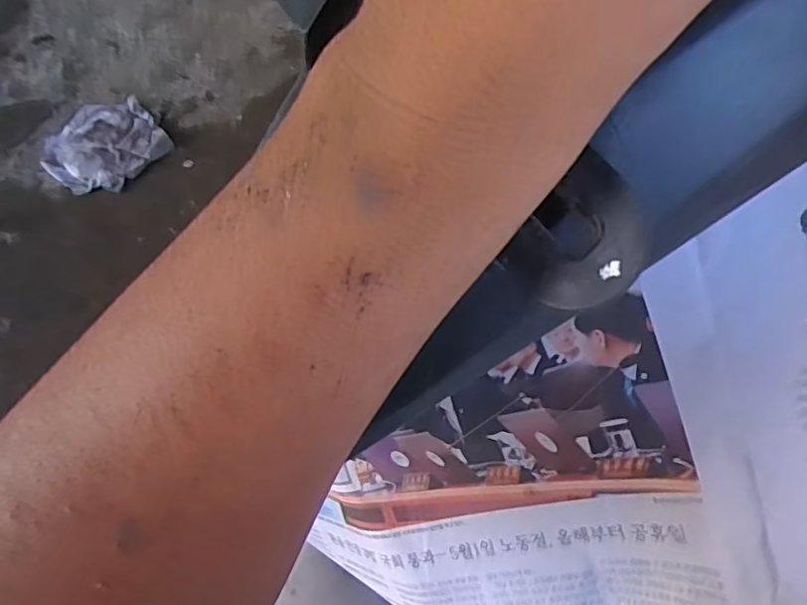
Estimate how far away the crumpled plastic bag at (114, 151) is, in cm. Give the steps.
Endpoints: (56, 181), (148, 111)
Physical span ~ 19.7 cm
Apparent span = sqrt((148 - 56)**2 + (181 - 111)**2) = 116 px
Focal length ~ 560 px
Depth = focal length * physical span / apparent span = 560 * 19.7 / 116 = 95.1 cm
